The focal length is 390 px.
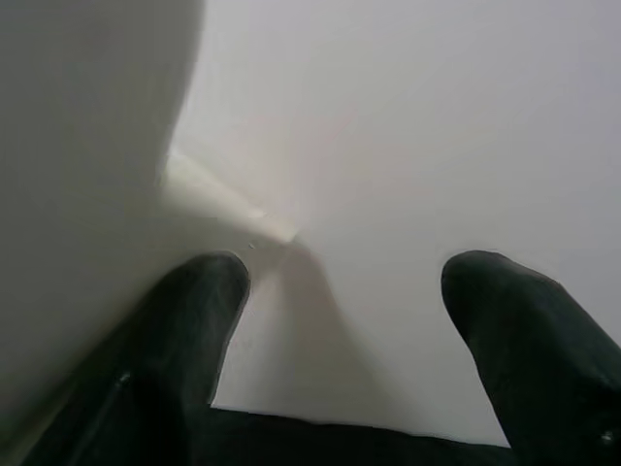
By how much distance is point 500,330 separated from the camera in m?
0.076

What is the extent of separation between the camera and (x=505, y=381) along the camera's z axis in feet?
0.246

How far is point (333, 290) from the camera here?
0.177m

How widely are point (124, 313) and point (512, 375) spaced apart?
0.236 feet

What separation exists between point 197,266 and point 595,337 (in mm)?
70

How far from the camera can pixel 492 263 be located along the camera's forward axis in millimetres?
84

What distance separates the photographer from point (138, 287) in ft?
0.260

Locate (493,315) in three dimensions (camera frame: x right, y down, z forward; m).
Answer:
(0.036, 0.017, 0.078)

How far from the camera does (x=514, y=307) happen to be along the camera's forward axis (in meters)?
0.071

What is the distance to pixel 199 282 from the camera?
0.246 feet

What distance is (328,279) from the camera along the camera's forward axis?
0.176m

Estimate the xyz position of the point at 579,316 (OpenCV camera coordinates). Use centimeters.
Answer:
(4.4, 1.4, 6.4)

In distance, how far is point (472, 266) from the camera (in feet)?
0.287

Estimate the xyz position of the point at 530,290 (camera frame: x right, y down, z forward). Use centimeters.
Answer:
(4.0, 1.1, 7.1)

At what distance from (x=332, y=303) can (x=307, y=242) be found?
0.032m
